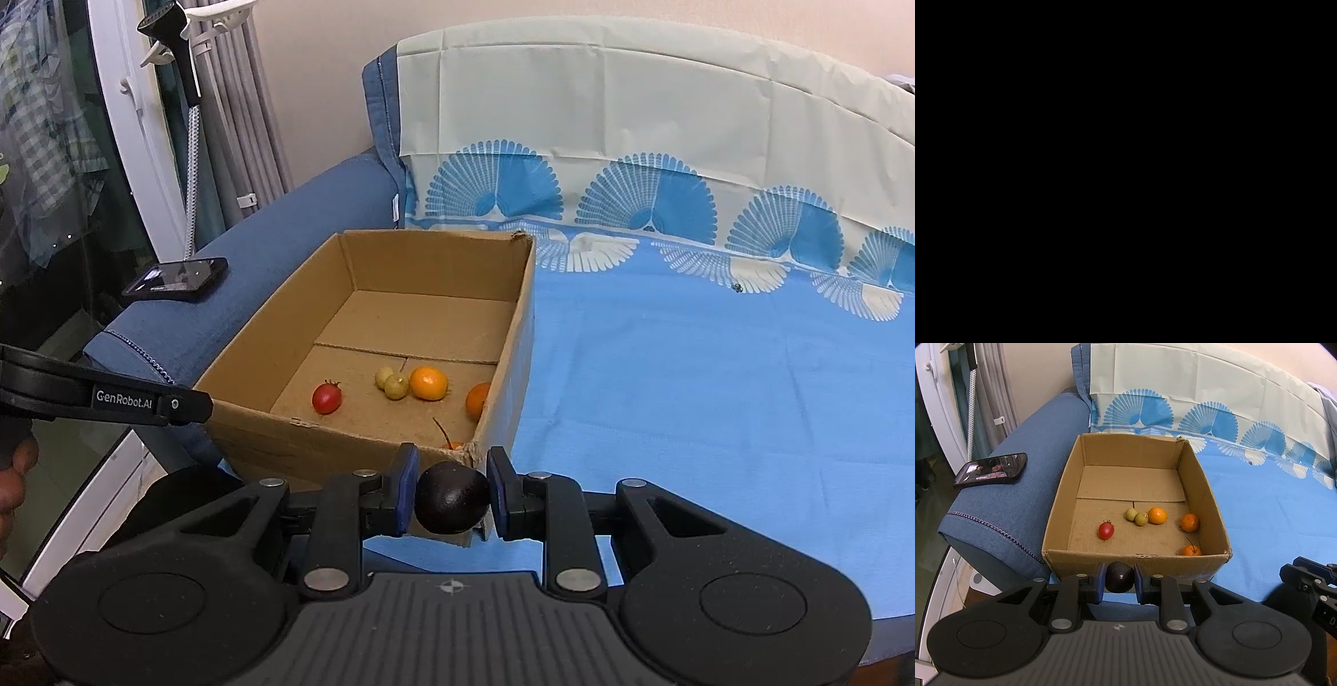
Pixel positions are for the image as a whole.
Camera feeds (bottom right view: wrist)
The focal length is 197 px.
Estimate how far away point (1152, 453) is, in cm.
50.3
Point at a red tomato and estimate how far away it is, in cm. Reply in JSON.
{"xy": [1105, 531], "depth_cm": 37.9}
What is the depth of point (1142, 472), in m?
0.530
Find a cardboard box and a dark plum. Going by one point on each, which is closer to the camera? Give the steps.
Cardboard box: pixel (1090, 559), depth ≈ 26.3 cm
Dark plum: pixel (1119, 579), depth ≈ 13.3 cm
Compare the depths: 13.3 < 26.3
Closer: dark plum
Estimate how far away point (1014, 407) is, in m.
0.847
